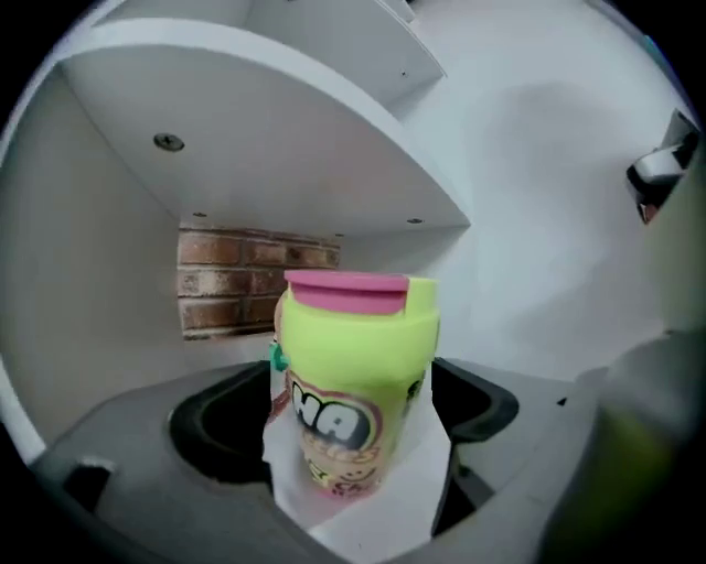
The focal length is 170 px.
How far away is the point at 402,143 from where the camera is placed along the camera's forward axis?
5.8 centimetres

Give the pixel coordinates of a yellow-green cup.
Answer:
(356, 379)

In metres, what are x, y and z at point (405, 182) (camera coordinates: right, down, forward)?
(0.031, -0.058, 0.087)

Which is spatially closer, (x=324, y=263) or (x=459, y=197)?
(x=459, y=197)

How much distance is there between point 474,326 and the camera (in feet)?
0.480

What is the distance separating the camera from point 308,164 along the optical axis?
77 millimetres

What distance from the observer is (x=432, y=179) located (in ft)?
0.258

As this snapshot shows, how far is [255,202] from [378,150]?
12.1cm

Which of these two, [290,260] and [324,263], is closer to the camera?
[290,260]

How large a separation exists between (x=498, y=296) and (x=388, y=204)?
0.439 feet

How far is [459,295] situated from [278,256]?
1.086 ft

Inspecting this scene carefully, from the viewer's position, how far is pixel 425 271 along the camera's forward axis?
0.186 m

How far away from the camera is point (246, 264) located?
294 millimetres

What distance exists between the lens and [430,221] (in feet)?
0.503

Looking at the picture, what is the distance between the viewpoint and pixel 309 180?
94mm

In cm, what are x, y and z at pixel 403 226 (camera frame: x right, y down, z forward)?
(5.7, -6.2, 18.0)

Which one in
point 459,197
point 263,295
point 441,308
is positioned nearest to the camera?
point 459,197

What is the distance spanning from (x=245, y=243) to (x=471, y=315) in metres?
0.376
